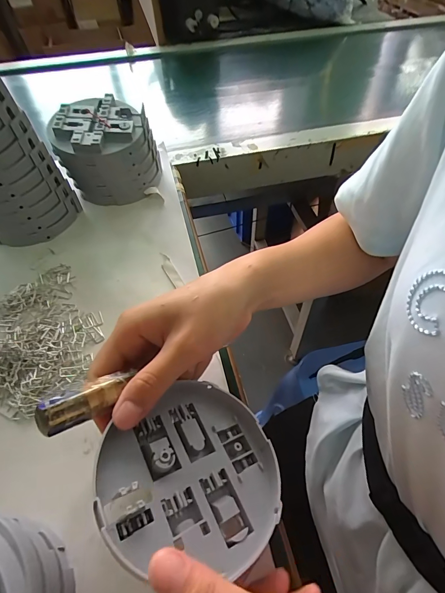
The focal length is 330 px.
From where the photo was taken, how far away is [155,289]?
330 mm

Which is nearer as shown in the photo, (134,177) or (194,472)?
(194,472)

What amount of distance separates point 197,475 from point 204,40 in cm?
88.1

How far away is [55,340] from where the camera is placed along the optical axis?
289 mm

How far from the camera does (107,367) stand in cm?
20.8

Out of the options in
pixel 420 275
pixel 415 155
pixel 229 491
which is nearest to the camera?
pixel 420 275

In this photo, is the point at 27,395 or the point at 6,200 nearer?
the point at 27,395

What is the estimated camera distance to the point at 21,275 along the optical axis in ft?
1.109

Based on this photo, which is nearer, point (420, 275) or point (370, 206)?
point (420, 275)

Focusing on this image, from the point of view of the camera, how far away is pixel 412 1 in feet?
3.250

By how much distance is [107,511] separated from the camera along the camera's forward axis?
169 mm

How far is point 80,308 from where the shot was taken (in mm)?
315

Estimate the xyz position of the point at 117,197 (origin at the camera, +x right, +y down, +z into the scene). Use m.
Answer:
(-0.126, -0.118, 0.398)

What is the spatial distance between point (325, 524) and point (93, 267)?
1.164 ft

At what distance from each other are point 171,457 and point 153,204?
30.0 centimetres

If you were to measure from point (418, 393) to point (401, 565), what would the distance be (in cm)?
17.4

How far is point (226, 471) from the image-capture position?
0.666 feet

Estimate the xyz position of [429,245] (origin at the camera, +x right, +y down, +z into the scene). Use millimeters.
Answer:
(113, -28, 182)

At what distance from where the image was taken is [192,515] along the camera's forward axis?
0.185m

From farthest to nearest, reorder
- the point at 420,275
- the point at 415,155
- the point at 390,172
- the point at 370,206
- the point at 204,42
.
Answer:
the point at 204,42 > the point at 370,206 > the point at 390,172 > the point at 415,155 > the point at 420,275

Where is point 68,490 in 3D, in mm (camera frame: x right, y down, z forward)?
(-103, 130, 224)

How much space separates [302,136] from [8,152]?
380 mm

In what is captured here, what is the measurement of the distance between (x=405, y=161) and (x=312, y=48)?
76.9 cm
